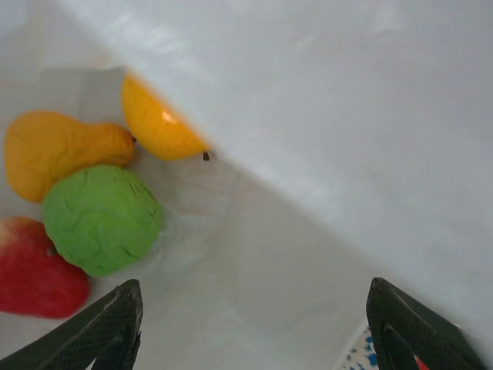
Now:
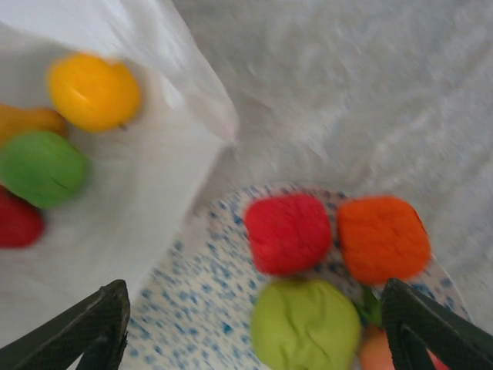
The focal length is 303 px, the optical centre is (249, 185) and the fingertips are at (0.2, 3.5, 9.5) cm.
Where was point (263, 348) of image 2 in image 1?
out of view
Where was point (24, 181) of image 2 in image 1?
[81, 247]
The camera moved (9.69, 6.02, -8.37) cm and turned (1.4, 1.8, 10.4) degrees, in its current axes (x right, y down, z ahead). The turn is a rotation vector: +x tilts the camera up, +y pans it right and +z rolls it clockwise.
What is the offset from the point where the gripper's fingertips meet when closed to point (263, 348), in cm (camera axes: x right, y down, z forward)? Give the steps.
Same point in image 1: out of view, so can't triangulate
Depth by eye ≈ 17.3 cm
Right of the camera = (x - centre x) · depth / focal length = (263 - 249) · 17.3 / 303 = 0.8 cm
Down from the camera = (y - centre y) · depth / focal length = (348 - 185) · 17.3 / 303 = 9.3 cm
From the fingertips = (right, down, depth) - fingertips = (0.8, 9.3, 17.3) - (0.2, 3.5, 9.5) = (0.6, 5.8, 7.8) cm
Is that point where the fingertips would close? no
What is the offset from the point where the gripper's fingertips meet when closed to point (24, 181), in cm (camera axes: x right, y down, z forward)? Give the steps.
Same point in image 1: (81, 247)
Lens distortion: small
With the camera's turn undone = (81, 247) rotated by (-1.4, -1.8, -10.4) degrees = (82, 287)
Disparity in y = 287 - 181 = 106 px
Pixels from centre = 287 - 185 = 102 px
Depth = (focal length · move down - pixels from centre · move ahead) / disparity = (303 · 6.02 - 102 · (-8.37)) / 106 = (1824.06 - (-853.74)) / 106 = 2677.8 / 106 = 25.3 cm
Right of the camera ≈ -19.1 cm
Down from the camera ≈ -0.3 cm
From the fingertips = (right, down, depth) - fingertips = (-19.1, -0.3, 25.3) - (0.2, 3.5, 9.5) = (-19.3, -3.8, 15.8) cm
Is that point where the fingertips would close? no
